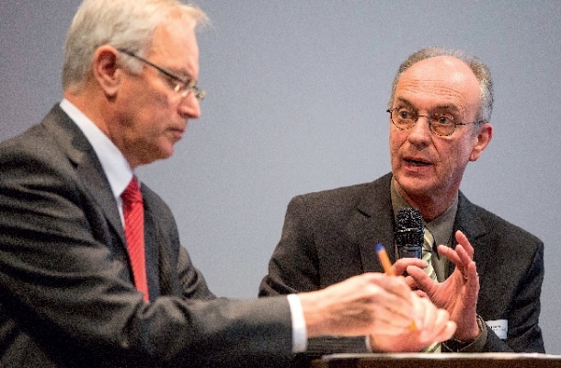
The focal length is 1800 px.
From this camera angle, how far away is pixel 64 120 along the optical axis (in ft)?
13.3

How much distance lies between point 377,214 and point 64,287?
8.31ft

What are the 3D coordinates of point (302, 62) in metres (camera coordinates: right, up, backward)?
(0.08, 0.47, -6.98)

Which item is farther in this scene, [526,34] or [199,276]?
[526,34]

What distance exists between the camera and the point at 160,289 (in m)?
4.46

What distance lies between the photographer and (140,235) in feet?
13.9

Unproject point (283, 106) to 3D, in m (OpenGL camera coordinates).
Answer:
(0.01, 0.30, -6.90)

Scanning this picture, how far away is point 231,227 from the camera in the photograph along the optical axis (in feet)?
22.3

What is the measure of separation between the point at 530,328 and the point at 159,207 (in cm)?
166

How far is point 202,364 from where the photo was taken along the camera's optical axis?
3713mm

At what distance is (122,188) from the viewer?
13.6 ft

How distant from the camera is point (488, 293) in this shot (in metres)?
5.83

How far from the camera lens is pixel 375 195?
611 centimetres

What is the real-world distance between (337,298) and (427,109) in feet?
7.58

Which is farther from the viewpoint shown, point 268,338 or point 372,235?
point 372,235

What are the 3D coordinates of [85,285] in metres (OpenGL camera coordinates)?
(-0.39, -0.20, -3.58)

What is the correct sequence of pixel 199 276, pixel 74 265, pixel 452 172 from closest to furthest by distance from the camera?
pixel 74 265 → pixel 199 276 → pixel 452 172

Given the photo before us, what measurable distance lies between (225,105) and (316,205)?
89 centimetres

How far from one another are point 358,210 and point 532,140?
5.15 feet

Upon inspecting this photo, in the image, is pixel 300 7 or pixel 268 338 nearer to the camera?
pixel 268 338

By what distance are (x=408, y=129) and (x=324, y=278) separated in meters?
0.56

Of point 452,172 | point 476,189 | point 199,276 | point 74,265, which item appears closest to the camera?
point 74,265

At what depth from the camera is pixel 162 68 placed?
13.6 feet
